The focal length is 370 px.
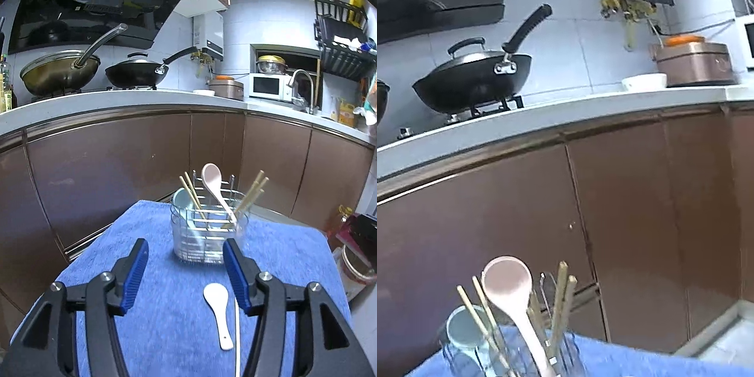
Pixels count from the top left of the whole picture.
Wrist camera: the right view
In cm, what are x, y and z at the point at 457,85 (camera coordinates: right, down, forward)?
(-25.4, -26.2, 85.7)

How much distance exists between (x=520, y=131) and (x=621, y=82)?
1.025 m

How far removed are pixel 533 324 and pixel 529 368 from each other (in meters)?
0.046

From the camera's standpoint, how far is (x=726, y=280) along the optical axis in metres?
1.099

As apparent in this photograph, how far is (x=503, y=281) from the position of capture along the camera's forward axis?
35.5 centimetres

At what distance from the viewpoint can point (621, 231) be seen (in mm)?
818

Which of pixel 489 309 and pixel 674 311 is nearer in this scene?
pixel 489 309

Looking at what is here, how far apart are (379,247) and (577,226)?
1.259ft

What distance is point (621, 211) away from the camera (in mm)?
815

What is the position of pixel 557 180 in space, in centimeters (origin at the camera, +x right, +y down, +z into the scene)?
(-1.4, -1.5, 71.9)

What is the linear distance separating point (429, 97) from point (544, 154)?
413mm

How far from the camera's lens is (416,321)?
559 millimetres

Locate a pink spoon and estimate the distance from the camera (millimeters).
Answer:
(507, 281), 356 millimeters

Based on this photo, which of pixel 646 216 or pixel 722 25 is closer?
pixel 646 216

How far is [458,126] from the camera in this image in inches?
23.48

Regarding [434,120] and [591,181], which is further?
[434,120]

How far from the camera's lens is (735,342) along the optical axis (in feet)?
3.484

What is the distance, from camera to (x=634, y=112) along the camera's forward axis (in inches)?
32.74
